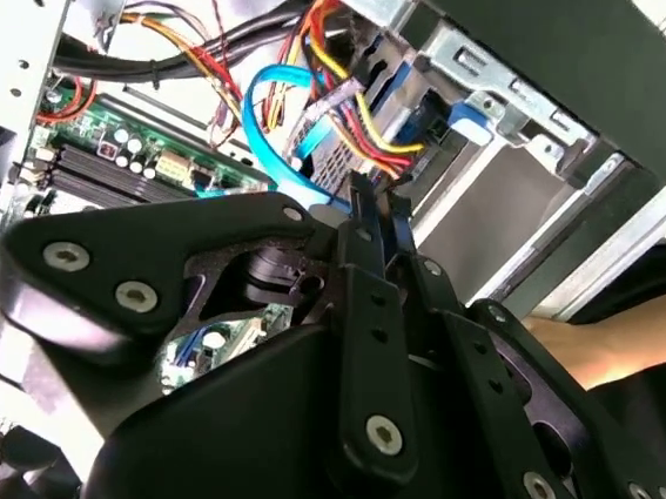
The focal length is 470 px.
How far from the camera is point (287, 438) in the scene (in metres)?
0.07

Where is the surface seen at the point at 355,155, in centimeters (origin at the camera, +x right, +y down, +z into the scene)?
(1.0, -4.3, 21.2)

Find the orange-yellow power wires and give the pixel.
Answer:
[360,126]

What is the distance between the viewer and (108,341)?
6.5 centimetres

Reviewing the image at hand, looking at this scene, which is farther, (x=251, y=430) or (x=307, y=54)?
(x=307, y=54)

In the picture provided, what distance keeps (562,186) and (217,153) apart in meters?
0.23

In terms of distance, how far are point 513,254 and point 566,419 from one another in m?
0.13

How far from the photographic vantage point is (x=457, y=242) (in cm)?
28.9

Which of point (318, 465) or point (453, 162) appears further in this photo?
point (453, 162)

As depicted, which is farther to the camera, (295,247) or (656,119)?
(656,119)

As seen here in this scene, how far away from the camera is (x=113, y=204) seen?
1.100 feet

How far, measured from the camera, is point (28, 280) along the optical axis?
0.06m

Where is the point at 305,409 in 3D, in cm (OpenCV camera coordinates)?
(-0.4, 2.5, 7.2)

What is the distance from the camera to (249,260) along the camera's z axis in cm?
10.7

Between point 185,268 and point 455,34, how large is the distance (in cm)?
12.0

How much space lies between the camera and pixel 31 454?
33.6 cm

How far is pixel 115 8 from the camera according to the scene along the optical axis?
0.749 ft

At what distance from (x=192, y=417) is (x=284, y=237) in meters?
0.05
